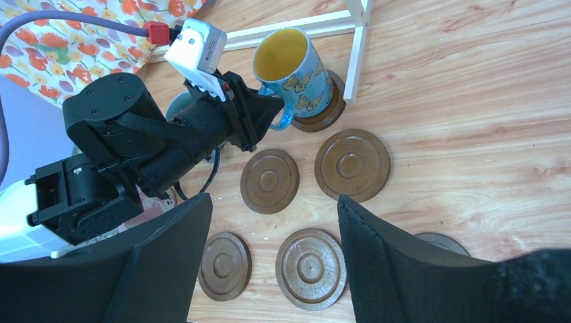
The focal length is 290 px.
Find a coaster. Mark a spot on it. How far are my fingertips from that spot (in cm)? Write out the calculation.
Where the fingertips would meet: at (271, 198), depth ≈ 14.9 cm
Coaster: at (351, 159), depth ≈ 42.0 cm
Ahead = object depth − fingertip depth = 42.0 − 14.9 = 27.1 cm
Right of the fingertips ≈ 10.6 cm
Down from the fingertips ≈ -2.0 cm
Distance = √(ahead² + right² + down²) = √(27.1² + 10.6² + (-2.0)²) = 29.2 cm
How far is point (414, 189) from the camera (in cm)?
37.5
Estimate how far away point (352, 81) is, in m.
0.44
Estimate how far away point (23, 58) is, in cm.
59.6
